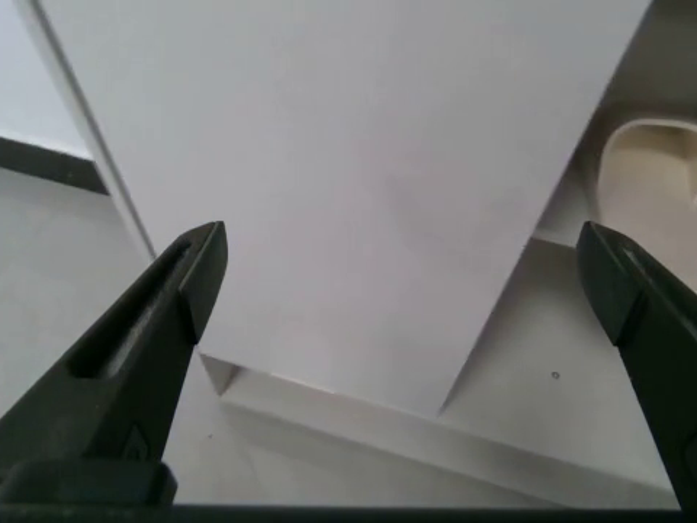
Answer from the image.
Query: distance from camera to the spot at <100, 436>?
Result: 7.0 cm
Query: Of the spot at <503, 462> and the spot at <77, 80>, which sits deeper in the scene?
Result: the spot at <503, 462>
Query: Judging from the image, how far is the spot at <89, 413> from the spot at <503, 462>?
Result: 62.3 cm
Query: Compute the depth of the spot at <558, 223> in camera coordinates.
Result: 36.0 cm
